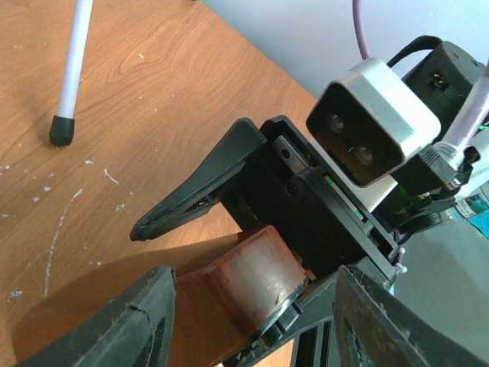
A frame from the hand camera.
(1) Compute the up-down displacement of the tripod leg at pixel (x=73, y=55) from the gripper's pointing axis in the gripper frame. Roughly is fine. Say it as you would aloud.
Solution: Up four centimetres
(2) Range to the metronome at pixel (x=256, y=272)? Roughly is fine. Say it as you would aloud.
Solution: Eleven centimetres
(3) Checking: how far is the tripod leg at pixel (x=73, y=55) from my camera right now? Roughly is fine. Say it as you would aloud.
Solution: Twenty-eight centimetres
(4) Lateral offset, tool tip to the tripod leg at pixel (x=73, y=55)? Roughly is fine. Say it as you would aloud.
Solution: Left sixteen centimetres
